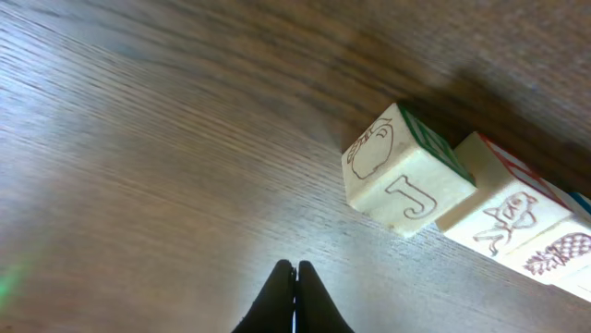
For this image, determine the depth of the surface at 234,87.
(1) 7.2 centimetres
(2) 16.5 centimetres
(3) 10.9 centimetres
(3) 10.9 centimetres
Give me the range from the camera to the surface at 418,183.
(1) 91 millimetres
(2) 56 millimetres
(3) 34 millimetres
(1) 91 millimetres
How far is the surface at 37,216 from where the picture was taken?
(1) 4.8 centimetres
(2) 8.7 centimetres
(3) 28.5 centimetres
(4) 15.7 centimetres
(4) 15.7 centimetres
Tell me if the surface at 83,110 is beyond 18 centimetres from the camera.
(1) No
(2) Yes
(1) No
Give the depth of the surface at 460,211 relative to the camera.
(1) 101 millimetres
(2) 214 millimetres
(1) 101 millimetres
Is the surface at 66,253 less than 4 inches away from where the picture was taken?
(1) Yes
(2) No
(2) No
